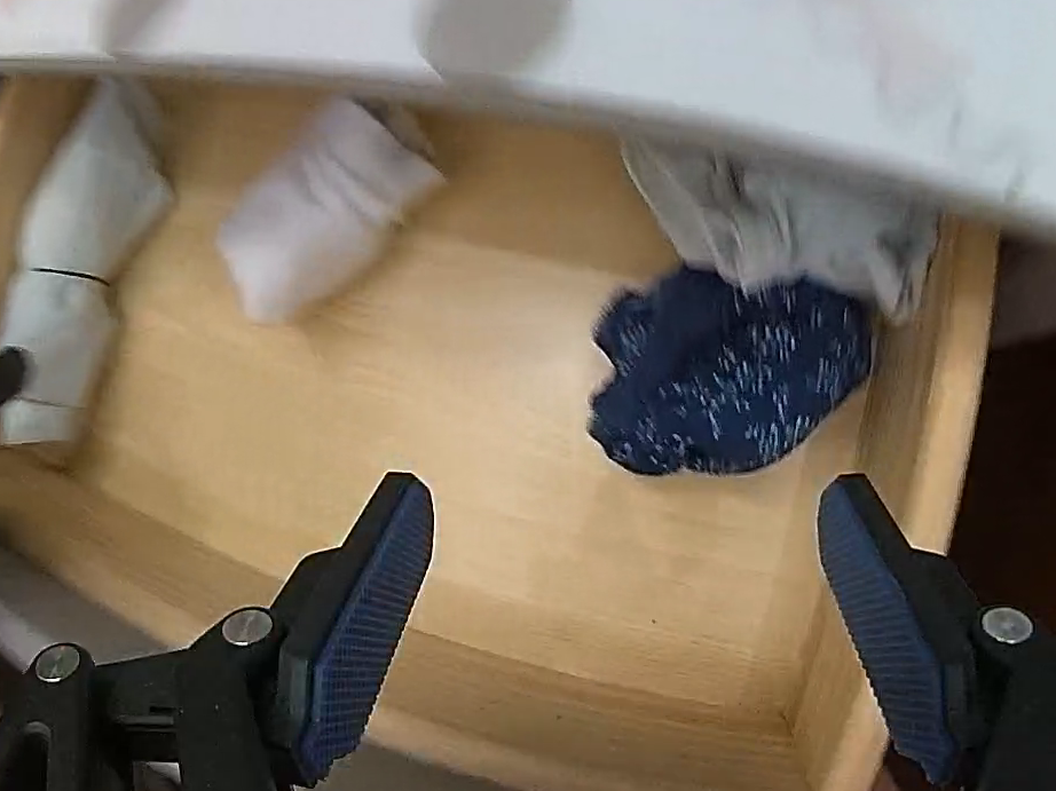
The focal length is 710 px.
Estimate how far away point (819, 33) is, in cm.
13.1
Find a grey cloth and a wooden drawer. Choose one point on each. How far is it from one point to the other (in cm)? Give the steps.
Grey cloth: at (763, 224), depth ≈ 22.4 cm
Wooden drawer: at (623, 643), depth ≈ 24.8 cm
Difference across the image ≈ 16.1 cm
Depth difference = 24.8 - 22.4 = 2.4 cm
Distance = √(difference across the image² + depth difference²) = √(16.1² + 2.4²) = 16.3 cm
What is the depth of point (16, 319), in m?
0.235
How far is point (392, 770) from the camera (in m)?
0.160
